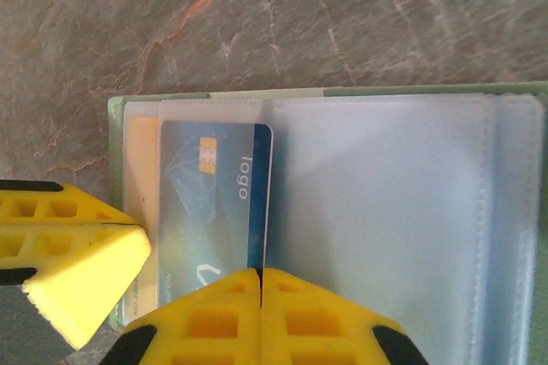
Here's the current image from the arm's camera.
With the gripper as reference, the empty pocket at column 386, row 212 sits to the right.
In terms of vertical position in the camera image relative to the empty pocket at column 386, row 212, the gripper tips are further down.
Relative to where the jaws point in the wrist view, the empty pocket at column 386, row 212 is 24 millimetres up.
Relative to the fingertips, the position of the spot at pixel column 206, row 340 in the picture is lower.
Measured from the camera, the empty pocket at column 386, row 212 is 84 millimetres away.
